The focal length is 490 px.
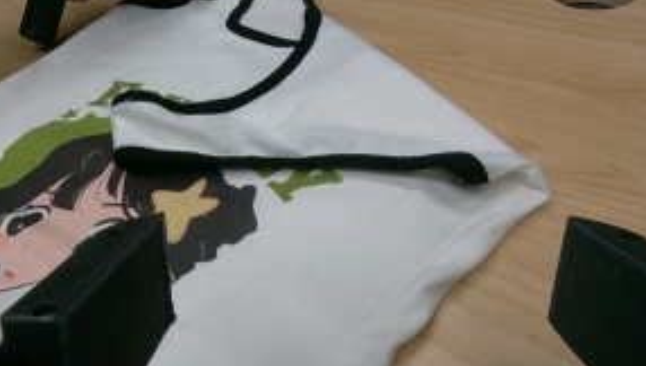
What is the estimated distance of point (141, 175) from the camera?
242 mm

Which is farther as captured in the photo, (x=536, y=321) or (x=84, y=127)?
(x=84, y=127)

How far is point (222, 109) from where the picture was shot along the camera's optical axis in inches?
10.66

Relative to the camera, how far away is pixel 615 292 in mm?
82

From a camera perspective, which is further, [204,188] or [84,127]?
[84,127]

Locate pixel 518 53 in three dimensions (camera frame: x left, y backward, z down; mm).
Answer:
(-111, -283, -73)

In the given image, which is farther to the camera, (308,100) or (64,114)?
(64,114)

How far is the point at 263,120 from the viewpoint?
260 mm

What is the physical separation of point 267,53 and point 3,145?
0.165 metres

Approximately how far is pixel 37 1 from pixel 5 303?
25.9cm

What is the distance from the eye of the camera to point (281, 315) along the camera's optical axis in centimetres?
17.1

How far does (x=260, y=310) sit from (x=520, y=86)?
0.178 m

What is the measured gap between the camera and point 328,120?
0.246 meters

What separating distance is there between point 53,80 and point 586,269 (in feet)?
1.142

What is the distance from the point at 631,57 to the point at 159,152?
0.248 metres

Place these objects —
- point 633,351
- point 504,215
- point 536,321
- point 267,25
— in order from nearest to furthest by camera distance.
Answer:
point 633,351, point 536,321, point 504,215, point 267,25

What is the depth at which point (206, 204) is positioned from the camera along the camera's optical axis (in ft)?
0.723

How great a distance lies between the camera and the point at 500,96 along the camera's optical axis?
25.4cm

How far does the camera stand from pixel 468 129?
0.733 ft

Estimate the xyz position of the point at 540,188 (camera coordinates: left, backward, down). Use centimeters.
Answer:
(-8.6, -19.6, 0.2)

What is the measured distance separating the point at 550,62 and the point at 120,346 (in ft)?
0.869

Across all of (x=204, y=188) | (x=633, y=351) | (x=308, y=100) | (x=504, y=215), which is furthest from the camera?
(x=308, y=100)

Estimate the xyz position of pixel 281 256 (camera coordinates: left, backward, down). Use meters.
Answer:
(0.016, -0.191, 0.029)
